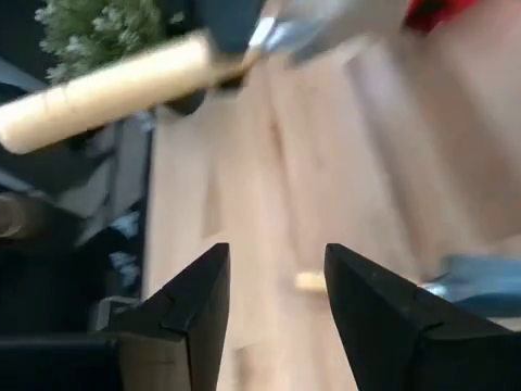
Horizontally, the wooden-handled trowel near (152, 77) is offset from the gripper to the left.
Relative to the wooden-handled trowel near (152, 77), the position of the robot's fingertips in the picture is lower.
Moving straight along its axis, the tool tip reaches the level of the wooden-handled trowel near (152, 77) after 3 cm.
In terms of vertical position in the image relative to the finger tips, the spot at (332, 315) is further down.
